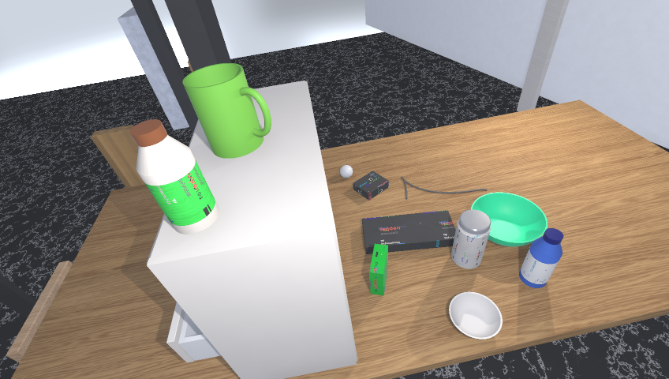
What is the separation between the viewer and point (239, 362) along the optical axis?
538mm

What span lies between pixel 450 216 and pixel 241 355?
59.1 centimetres

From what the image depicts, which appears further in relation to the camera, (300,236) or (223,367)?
(223,367)

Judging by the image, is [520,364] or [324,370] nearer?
[324,370]

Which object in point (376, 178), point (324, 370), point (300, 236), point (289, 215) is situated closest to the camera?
point (300, 236)

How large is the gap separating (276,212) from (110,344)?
0.586 m

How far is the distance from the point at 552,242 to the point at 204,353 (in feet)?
2.101

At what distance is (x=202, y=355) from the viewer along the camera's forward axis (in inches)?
21.28

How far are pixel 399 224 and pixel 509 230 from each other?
0.859ft

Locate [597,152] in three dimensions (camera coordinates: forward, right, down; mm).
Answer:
(972, 781, -109)

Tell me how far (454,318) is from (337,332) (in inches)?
10.33

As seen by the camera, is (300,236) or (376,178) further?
(376,178)

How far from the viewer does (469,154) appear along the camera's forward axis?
1036 millimetres

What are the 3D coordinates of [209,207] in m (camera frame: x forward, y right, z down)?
(0.384, -0.147, 0.021)

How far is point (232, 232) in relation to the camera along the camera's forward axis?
380 mm

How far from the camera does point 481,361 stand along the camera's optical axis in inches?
54.01

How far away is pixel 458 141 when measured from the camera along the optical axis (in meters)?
1.093

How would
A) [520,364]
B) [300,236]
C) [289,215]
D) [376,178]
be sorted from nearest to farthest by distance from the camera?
[300,236], [289,215], [376,178], [520,364]

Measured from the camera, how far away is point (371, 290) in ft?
2.312

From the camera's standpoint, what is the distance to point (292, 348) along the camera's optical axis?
53.2 cm

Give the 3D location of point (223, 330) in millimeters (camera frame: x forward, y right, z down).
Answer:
(466, -158, 200)

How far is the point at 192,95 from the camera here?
0.436 metres

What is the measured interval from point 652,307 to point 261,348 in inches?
28.78
